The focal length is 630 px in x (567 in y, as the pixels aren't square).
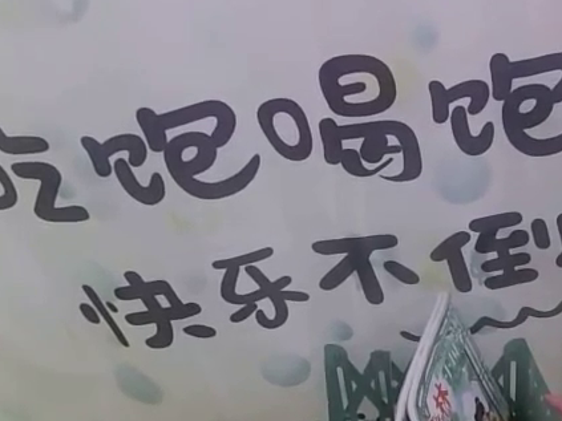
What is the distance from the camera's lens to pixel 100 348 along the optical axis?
2.653 feet

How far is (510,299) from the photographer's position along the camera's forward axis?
26.45 inches

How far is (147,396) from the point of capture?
844mm

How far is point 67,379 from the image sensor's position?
815mm

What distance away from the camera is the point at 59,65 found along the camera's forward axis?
0.621 m

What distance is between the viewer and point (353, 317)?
73.2cm

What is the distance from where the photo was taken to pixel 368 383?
2.511ft

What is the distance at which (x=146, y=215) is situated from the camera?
0.675 metres

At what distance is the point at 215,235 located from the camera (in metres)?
0.690
